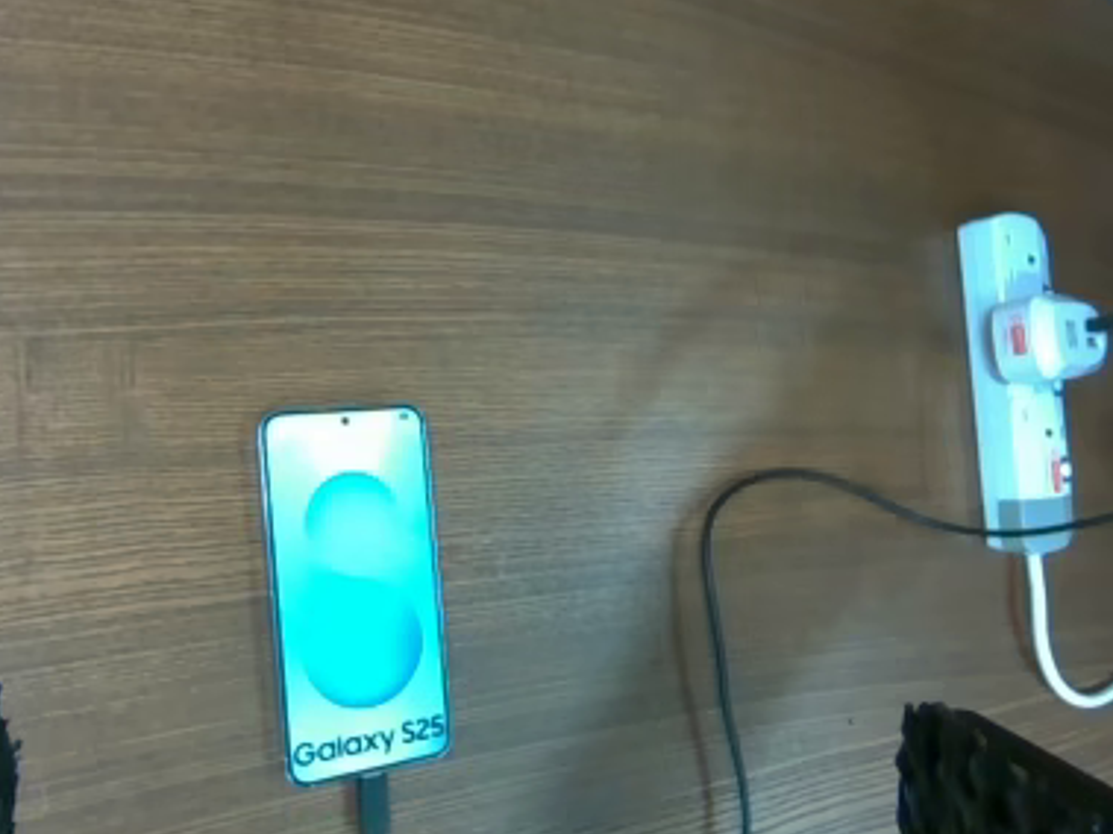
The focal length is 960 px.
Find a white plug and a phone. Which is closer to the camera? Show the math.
White plug: pixel (1049, 350), depth ~ 53.5 cm
Phone: pixel (350, 556), depth ~ 38.3 cm
Depths: 38.3 < 53.5
Closer to the camera: phone
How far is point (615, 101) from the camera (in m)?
0.48
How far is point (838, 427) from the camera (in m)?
0.53
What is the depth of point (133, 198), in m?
0.37
